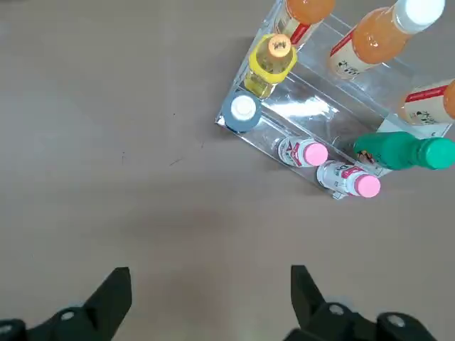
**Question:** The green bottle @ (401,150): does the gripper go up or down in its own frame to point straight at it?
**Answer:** up

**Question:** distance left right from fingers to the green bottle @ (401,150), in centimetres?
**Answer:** 27.7 cm to the right

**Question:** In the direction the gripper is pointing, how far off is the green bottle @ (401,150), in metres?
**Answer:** 0.280 m

